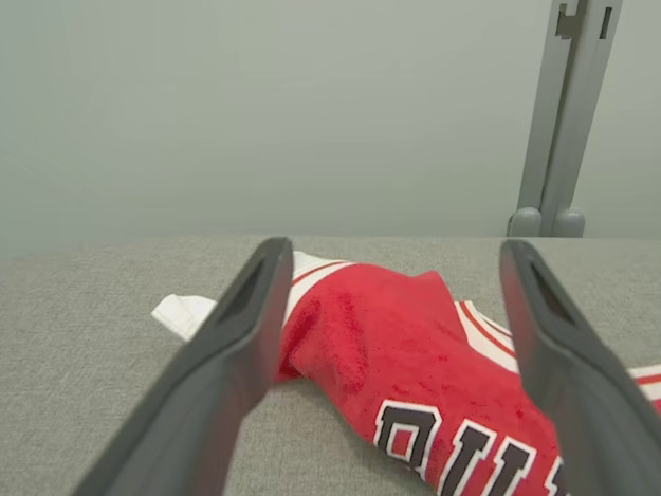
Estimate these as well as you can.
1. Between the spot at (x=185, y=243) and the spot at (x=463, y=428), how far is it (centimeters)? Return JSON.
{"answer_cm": 28.1}
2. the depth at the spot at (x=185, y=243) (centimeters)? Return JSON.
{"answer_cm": 41.1}
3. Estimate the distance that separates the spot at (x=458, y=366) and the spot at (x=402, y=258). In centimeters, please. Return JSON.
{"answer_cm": 17.2}
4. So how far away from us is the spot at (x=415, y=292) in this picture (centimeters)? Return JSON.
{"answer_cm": 25.1}
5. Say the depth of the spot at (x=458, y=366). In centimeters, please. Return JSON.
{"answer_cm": 20.4}
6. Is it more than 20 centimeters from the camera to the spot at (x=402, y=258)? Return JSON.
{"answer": true}
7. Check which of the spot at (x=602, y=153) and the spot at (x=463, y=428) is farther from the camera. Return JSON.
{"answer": "spot at (x=602, y=153)"}
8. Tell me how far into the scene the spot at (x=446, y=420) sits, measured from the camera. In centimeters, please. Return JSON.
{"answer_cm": 19.6}
